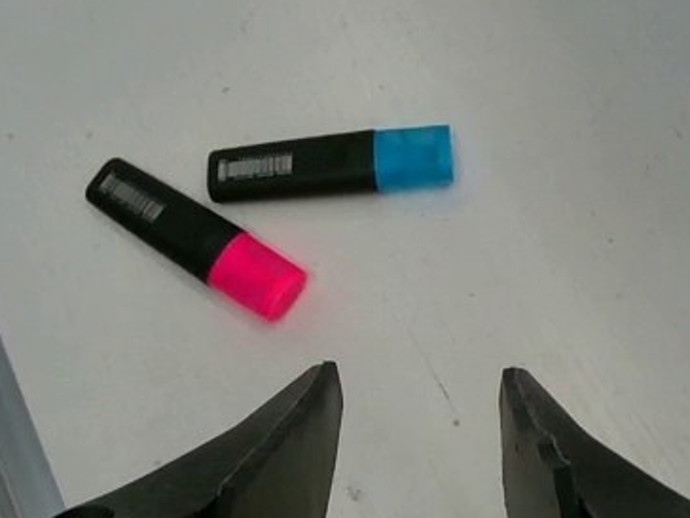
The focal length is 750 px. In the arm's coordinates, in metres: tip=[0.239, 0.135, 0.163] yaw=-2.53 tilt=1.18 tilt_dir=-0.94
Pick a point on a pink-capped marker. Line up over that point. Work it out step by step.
Pink-capped marker: at (224, 255)
Spot straight below the gripper: (450, 455)
Gap right in the picture ≈ -0.092 m
Gap up in the picture ≈ 0.077 m
Picture right, in the arm's axes = (cos(yaw), sin(yaw)) = (cos(-2.53), sin(-2.53)) = (-0.819, -0.574)
Picture up, in the arm's axes = (-sin(yaw), cos(yaw)) = (0.574, -0.819)
Move = gap right × picture right + gap up × picture up = -0.092 × (-0.819, -0.574) + 0.077 × (0.574, -0.819) = (0.120, -0.010) m
Target = tip + move = (0.239, 0.135) + (0.120, -0.010) = (0.359, 0.125) m
Length of the move = √(0.120² + (-0.010)²) = 0.120 m
Lined up already (within 0.02 m)? 0.120 ≥ 0.02, so no
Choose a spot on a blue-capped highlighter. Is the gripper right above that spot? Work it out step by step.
Blue-capped highlighter: at (397, 158)
Spot straight below the gripper: (450, 455)
Gap right in the picture ≈ -0.023 m
Gap up in the picture ≈ 0.119 m
Picture right, in the arm's axes = (cos(yaw), sin(yaw)) = (cos(-2.53), sin(-2.53)) = (-0.819, -0.574)
Picture up, in the arm's axes = (-sin(yaw), cos(yaw)) = (0.574, -0.819)
Move = gap right × picture right + gap up × picture up = -0.023 × (-0.819, -0.574) + 0.119 × (0.574, -0.819) = (0.087, -0.084) m
Target = tip + move = (0.239, 0.135) + (0.087, -0.084) = (0.326, 0.051) m
Length of the move = √(0.087² + (-0.084)²) = 0.121 m
Lined up (within 0.02 m)? 0.121 ≥ 0.02, so no
